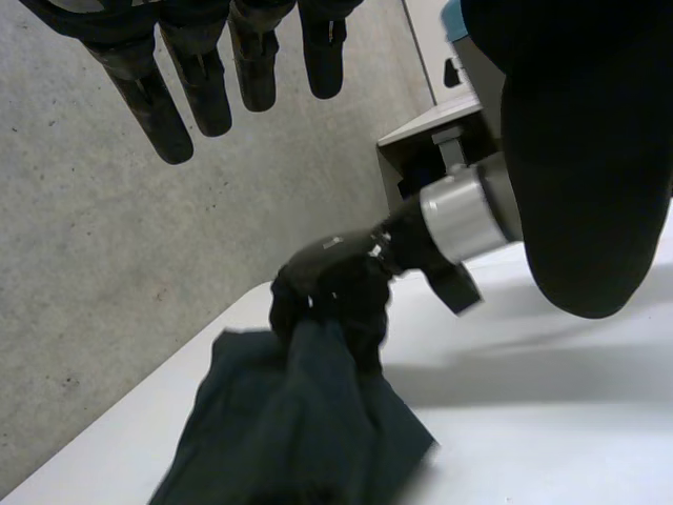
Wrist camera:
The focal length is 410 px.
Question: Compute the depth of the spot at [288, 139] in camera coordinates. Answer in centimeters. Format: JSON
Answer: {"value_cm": 121.6}

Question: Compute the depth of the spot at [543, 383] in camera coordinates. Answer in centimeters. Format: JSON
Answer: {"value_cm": 35.4}

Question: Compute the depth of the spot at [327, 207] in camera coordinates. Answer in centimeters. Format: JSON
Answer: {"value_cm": 132.7}

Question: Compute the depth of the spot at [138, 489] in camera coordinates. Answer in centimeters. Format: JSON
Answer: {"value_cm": 42.8}

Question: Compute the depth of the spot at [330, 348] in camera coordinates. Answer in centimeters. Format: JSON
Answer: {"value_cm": 31.5}

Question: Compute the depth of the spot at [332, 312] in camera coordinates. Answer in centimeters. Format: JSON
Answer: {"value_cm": 32.8}

